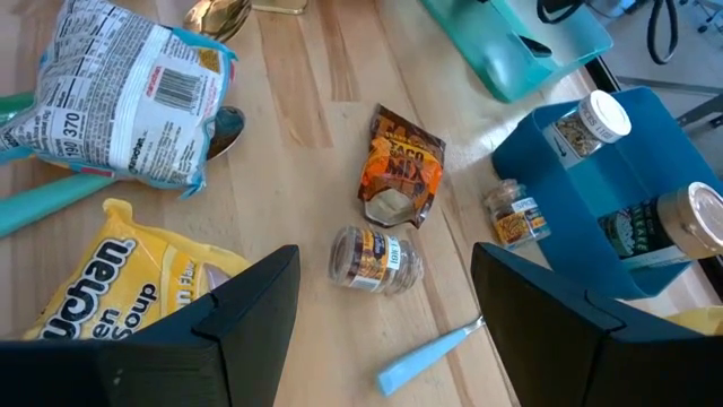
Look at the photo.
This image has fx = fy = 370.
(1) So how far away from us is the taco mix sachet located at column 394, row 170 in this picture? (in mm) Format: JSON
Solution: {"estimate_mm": 296}
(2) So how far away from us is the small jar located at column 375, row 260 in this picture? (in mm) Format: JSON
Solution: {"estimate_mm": 240}
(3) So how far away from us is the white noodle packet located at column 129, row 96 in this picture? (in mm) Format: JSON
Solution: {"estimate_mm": 203}
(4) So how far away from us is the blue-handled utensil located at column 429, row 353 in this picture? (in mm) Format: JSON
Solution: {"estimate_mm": 261}
